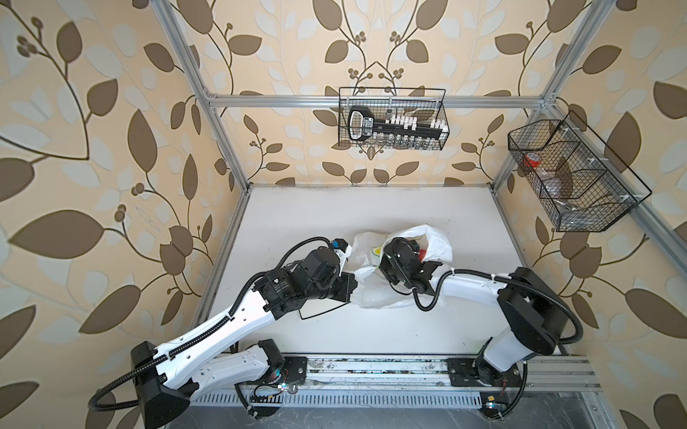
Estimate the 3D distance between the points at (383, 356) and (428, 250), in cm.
34.5
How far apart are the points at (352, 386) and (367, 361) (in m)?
0.078
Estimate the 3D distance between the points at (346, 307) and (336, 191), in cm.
54.2
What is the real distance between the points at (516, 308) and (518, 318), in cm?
1.8
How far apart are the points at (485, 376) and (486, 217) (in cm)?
65.0
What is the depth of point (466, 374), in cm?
74.1
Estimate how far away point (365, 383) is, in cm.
74.5
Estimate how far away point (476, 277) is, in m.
0.545
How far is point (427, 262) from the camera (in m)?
0.697
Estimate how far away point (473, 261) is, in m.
0.985
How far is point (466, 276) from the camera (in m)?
0.564
